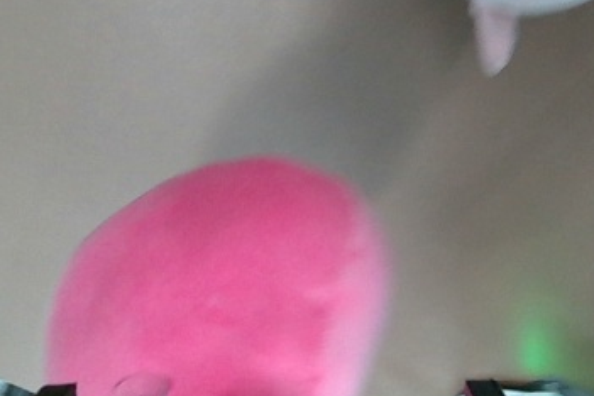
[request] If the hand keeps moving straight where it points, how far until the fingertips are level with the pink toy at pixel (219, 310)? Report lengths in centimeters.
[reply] 12.0 centimeters
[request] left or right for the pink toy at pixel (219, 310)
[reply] left
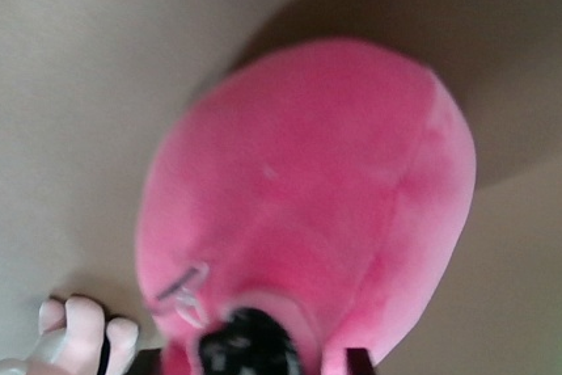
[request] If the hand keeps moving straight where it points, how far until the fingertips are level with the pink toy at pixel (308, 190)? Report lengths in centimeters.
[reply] 1.4 centimeters
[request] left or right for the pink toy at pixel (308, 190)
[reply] right
